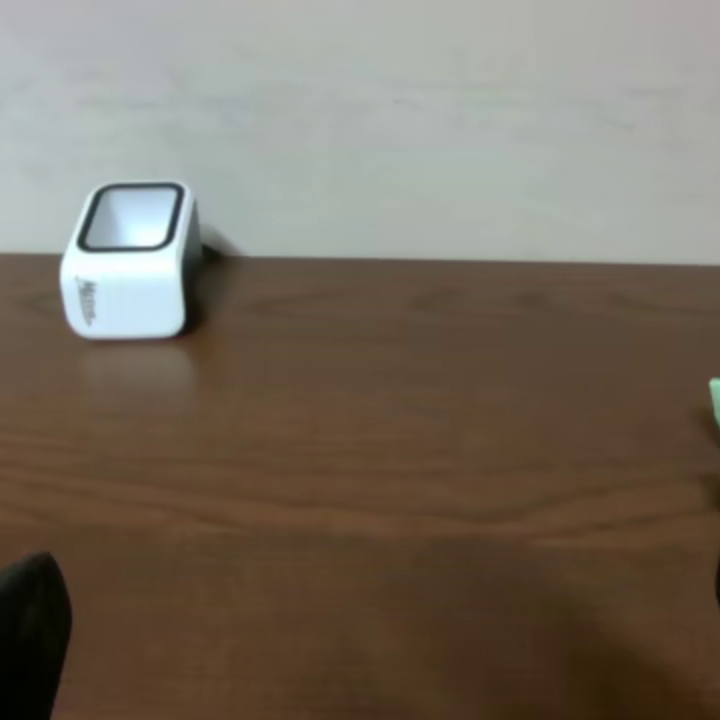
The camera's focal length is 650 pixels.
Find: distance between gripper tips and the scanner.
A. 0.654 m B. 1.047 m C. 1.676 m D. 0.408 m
D

